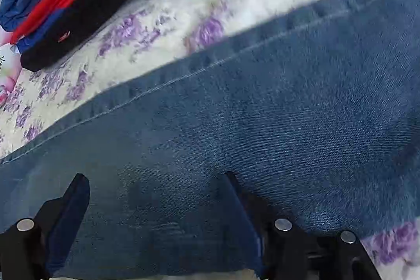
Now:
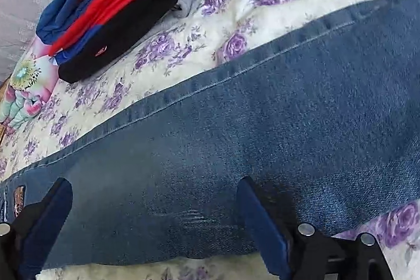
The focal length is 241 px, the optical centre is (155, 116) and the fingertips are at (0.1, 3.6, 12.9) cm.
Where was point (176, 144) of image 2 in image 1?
[147, 144]
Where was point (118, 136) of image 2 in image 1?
[82, 131]
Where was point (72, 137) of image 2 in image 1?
[36, 130]
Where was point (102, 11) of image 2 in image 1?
out of view
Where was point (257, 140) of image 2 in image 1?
[239, 144]
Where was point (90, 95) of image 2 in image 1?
[53, 84]
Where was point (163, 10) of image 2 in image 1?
out of view
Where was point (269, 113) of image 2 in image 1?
[252, 115]
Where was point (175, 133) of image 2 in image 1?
[145, 131]
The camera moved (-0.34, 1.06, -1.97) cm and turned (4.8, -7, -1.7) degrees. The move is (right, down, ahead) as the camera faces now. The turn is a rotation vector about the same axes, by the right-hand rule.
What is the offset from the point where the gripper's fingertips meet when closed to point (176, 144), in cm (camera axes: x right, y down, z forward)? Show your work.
Same point in image 1: (147, 144)
Lens distortion: small
Corrected for the turn = (147, 144) rotated by (-4.8, 7, 1.7) degrees = (175, 165)
Shift in y = 165 - 144 = 21 px
Pixels from centre = 165 - 116 = 49 px
Depth = (focal length × move down - pixels from centre × move ahead) / shift = (241 × 1.06 - 49 × (-1.97)) / 21 = (255.46 - (-96.53)) / 21 = 351.99 / 21 = 16.8 cm
Right of the camera = (x - centre x) × depth / focal length = (176 - 155) × 16.8 / 241 = 1.5 cm
Down from the camera = (y - centre y) × depth / focal length = (144 - 116) × 16.8 / 241 = 2.0 cm
Offset = (right, down, depth) - fingertips = (1.5, 2.0, 16.8) - (0.1, 3.6, 12.9) = (1.4, -1.6, 3.9) cm
Between the fingers? no
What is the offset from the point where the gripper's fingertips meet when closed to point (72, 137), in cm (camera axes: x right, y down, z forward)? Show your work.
Same point in image 1: (36, 130)
Lens distortion: too large to triangulate
Estimated depth ≈ 32.5 cm
Right of the camera ≈ -11.6 cm
Down from the camera ≈ 2.9 cm
Offset = (right, down, depth) - fingertips = (-11.6, 2.9, 32.5) - (0.1, 3.6, 12.9) = (-11.7, -0.7, 19.6) cm
Between the fingers? no
